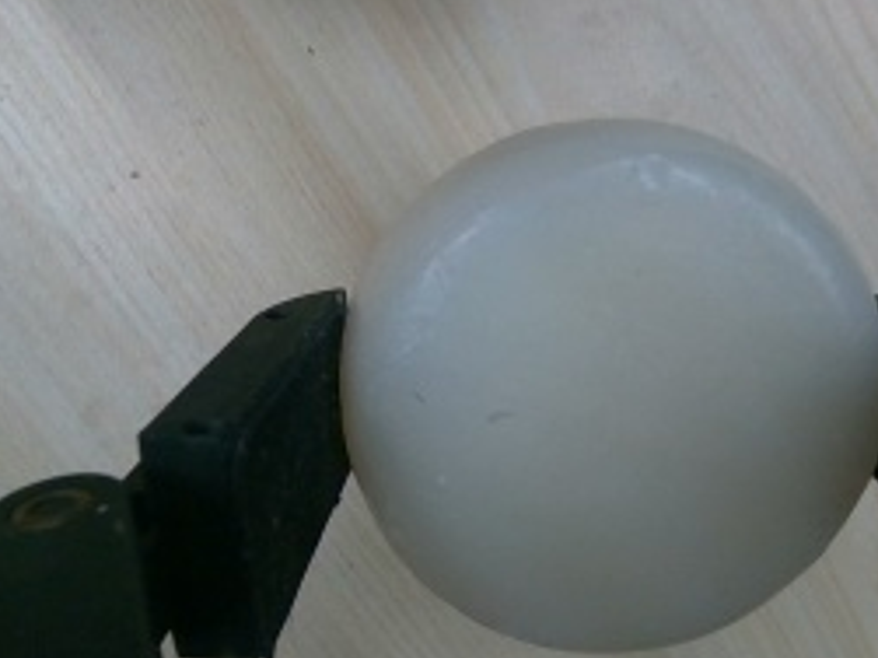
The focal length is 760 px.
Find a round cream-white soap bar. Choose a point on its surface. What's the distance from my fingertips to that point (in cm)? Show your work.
Where the fingertips would meet: pixel (601, 337), depth ≈ 11.2 cm
Round cream-white soap bar: pixel (617, 362), depth ≈ 7.6 cm
Forward = object depth - fingertip depth = 7.6 - 11.2 = -3.6 cm
Right of the fingertips ≈ -0.1 cm
Down from the fingertips ≈ 0.0 cm
Distance = √(forward² + right² + down²) = √((-3.6)² + (-0.1)² + 0.0²) = 3.6 cm
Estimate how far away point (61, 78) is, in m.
0.148
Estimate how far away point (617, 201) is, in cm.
7.5
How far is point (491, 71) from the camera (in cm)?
16.2
